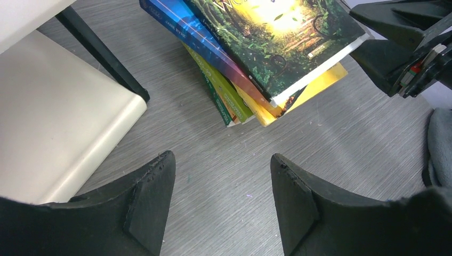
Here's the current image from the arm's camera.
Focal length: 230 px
Looking at the fingertips, which is closer: the top book at (286,38) or the black frame leg at (68,17)? Answer: top book
